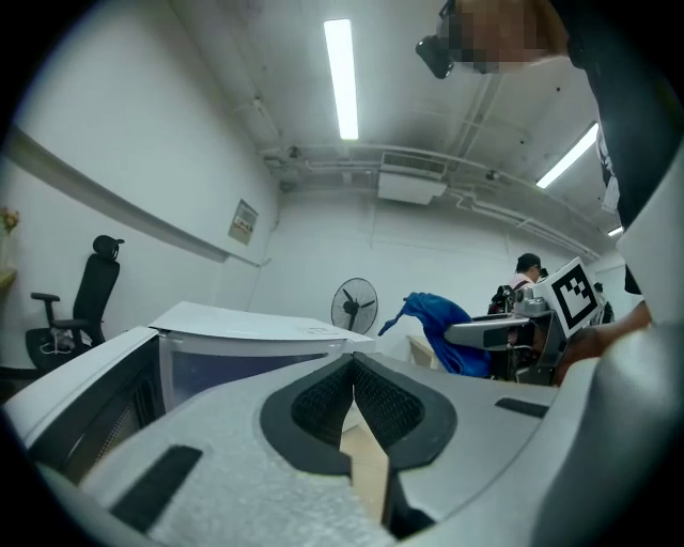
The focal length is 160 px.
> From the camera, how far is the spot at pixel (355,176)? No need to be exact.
8 ft
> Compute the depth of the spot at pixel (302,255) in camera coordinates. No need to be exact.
9 ft
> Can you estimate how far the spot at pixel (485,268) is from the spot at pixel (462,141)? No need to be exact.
7 ft
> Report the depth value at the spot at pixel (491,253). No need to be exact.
8 ft
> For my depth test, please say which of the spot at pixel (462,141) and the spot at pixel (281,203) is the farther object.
The spot at pixel (281,203)
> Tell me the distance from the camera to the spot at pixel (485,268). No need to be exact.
7 ft
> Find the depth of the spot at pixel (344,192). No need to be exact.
9 ft
